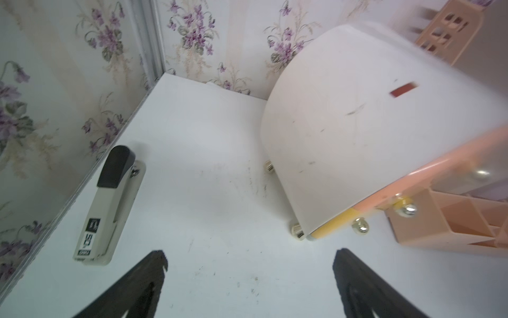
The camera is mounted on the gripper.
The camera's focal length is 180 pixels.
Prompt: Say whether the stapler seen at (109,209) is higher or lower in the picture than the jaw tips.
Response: higher

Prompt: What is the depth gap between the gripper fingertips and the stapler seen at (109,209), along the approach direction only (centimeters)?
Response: 12.0cm

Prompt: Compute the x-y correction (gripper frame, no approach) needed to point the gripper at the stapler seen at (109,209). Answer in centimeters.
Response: left: 18.8cm and down: 7.8cm

